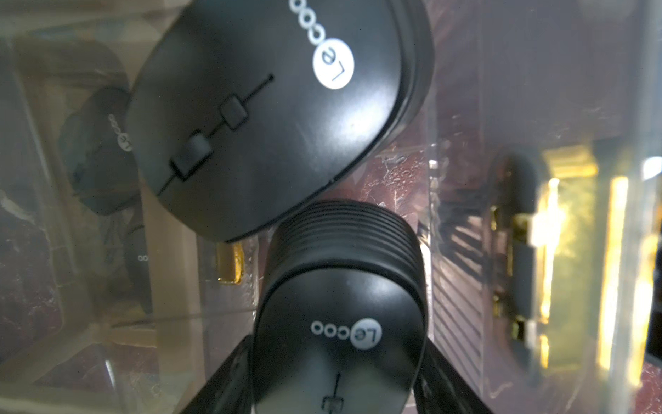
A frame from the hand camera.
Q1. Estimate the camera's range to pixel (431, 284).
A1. 0.188 meters

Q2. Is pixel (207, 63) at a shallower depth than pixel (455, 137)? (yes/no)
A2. Yes

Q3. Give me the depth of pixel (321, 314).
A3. 0.071 meters

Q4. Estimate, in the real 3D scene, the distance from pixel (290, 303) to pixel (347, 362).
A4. 0.024 meters

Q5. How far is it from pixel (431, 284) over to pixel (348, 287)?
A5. 0.144 meters

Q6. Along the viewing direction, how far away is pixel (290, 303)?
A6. 0.072 meters

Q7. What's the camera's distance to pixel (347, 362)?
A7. 0.073 meters

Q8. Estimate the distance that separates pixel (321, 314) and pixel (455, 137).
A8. 0.153 meters

